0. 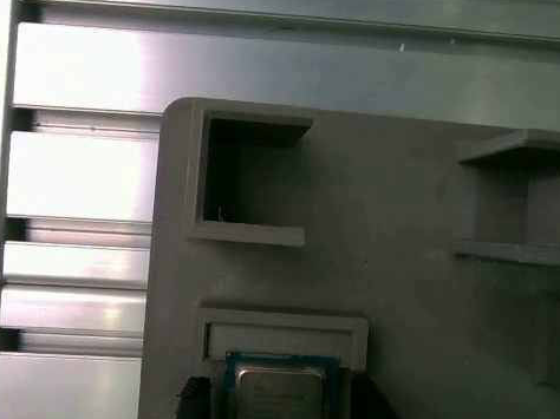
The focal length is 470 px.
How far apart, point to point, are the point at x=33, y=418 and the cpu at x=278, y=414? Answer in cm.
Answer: 8.9 cm.
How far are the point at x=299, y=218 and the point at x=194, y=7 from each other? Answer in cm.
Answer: 8.7 cm.
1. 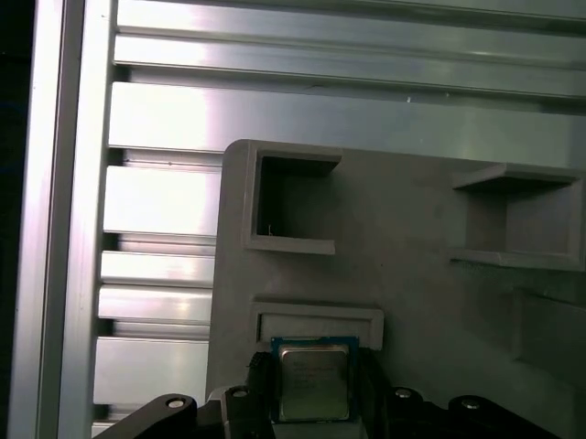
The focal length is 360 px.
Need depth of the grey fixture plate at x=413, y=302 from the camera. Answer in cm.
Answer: 16.8 cm.
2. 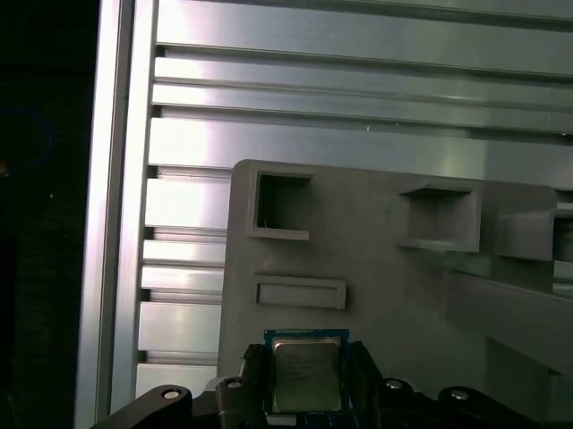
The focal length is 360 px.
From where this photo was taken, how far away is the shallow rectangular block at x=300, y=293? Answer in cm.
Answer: 21.5 cm.
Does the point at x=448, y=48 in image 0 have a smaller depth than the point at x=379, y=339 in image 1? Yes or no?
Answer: No.
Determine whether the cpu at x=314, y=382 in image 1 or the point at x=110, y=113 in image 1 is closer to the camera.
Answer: The cpu at x=314, y=382 in image 1.
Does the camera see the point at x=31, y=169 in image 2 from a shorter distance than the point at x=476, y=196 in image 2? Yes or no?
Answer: No.
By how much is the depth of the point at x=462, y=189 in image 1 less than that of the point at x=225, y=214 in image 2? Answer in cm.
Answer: 6.1 cm.
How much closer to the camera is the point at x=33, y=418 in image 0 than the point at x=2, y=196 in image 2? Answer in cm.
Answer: 88.2 cm.
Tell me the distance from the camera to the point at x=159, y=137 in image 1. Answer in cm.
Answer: 16.9 cm.
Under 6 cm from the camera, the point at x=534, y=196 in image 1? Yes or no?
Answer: No.
